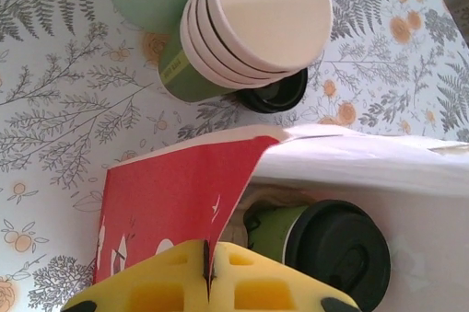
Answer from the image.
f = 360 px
> Sideways bump of the loose black lid with the gripper: trailing edge is left or right, camera view?
Left.
> If the photo is trimmed a little at a time from the top, which of the takeout coffee or the loose black lid gets cut off first?
The loose black lid.
> Would turning the camera to the left make the takeout coffee drift toward the edge of the frame?
Yes.
> If the camera pans steadily, which direction, right or left, keeps the takeout coffee in view the longest?
Right.
